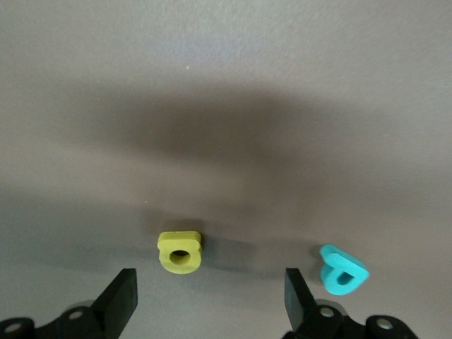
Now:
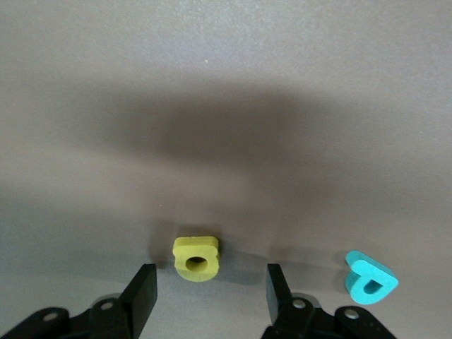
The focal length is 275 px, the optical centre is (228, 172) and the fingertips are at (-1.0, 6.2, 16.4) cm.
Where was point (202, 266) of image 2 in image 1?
[185, 259]
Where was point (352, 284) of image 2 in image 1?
[326, 275]
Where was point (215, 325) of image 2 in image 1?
[199, 316]
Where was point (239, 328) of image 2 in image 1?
[222, 319]
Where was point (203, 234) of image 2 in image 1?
[187, 229]
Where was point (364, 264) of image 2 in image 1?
[337, 257]
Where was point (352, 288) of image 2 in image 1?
[326, 279]
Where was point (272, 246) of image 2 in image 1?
[252, 240]
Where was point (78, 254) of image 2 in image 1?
[66, 248]
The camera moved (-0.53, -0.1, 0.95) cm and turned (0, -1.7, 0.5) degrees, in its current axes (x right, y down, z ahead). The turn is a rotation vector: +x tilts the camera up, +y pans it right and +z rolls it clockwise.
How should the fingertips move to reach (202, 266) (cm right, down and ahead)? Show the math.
Same point in image 1: (185, 259)
Lens distortion: small
Corrected for the turn = (185, 259) rotated by (0, 1.7, -0.5) degrees = (194, 259)
Parallax in x = 194 - 202 = -8 px, too small to triangulate
Depth by eye ≈ 15.0 cm
Right of the camera = (x - centre x) * depth / focal length = (202 - 228) * 15.0 / 275 = -1.4 cm
Down from the camera = (y - centre y) * depth / focal length = (266 - 172) * 15.0 / 275 = 5.1 cm
Offset = (right, down, depth) - fingertips = (-1.4, 5.1, 15.0) - (-1.0, 6.2, 16.4) = (-0.4, -1.1, -1.4) cm
Between the fingers? maybe
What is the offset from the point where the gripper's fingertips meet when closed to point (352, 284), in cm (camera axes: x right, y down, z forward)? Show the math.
Same point in image 1: (326, 275)
Lens distortion: small
Corrected for the turn = (326, 275) rotated by (0, 1.7, -0.5) degrees = (336, 275)
Parallax in x = 336 - 352 = -16 px
Pixels from centre = 336 - 228 = 108 px
Depth = (focal length * move right - pixels from centre * move ahead) / parallax = (275 * (-0.53) - 108 * 0.95) / (-16) = (-145.75 - 102.6) / (-16) = -248.35 / (-16) = 15.5 cm
Right of the camera ≈ 7.2 cm
Down from the camera ≈ 6.4 cm
Offset = (right, down, depth) - fingertips = (7.2, 6.4, 15.5) - (-1.0, 6.2, 16.4) = (8.2, 0.2, -0.9) cm
Between the fingers? no
